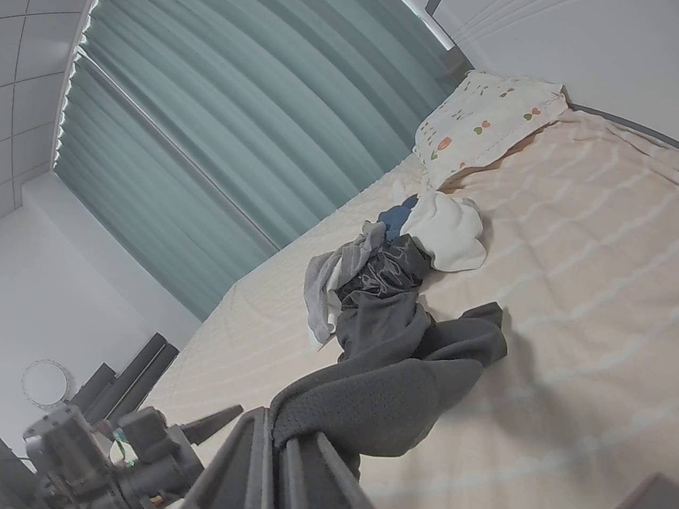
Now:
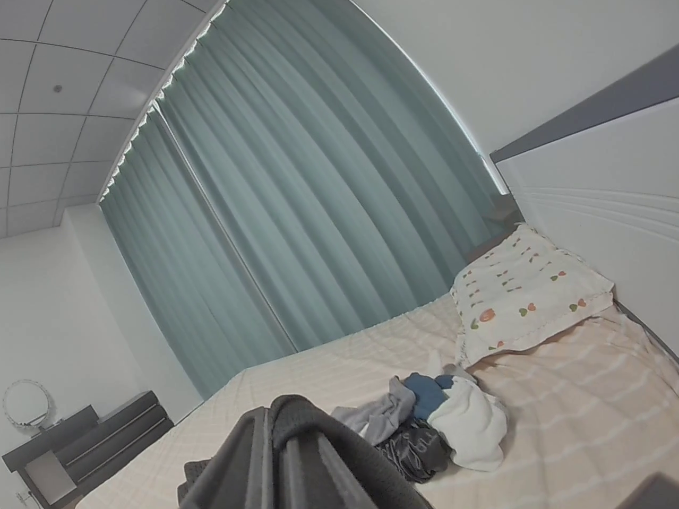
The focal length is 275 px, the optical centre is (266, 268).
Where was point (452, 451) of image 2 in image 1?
[431, 258]
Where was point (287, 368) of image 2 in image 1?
[273, 265]
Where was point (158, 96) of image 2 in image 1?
[81, 41]
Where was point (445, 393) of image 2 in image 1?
[412, 209]
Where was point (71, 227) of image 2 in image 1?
[33, 202]
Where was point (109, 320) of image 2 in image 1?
[97, 279]
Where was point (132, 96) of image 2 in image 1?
[55, 49]
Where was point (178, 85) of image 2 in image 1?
[98, 23]
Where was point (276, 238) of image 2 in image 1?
[234, 144]
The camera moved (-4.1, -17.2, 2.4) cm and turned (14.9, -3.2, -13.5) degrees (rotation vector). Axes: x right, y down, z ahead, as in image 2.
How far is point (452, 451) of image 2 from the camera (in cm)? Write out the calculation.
In image 1: (431, 258)
Lens distortion: too large to triangulate
Depth by eye ~ 38.9 cm
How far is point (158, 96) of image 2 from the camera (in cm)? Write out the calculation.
In image 1: (81, 41)
Lens distortion: too large to triangulate
Depth by eye ~ 222.6 cm
